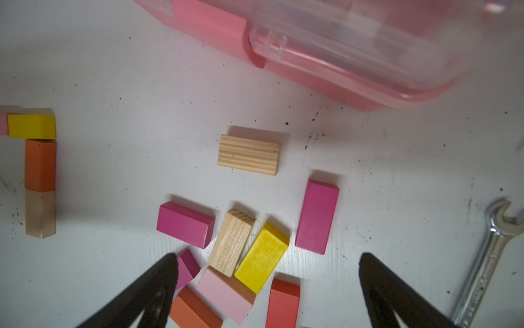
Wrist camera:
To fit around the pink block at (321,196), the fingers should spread 28 millimetres.
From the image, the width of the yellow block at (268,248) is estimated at 30 millimetres.
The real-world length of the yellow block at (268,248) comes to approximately 64 millimetres.
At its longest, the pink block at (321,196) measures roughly 62 millimetres.
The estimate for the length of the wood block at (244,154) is 60 millimetres.
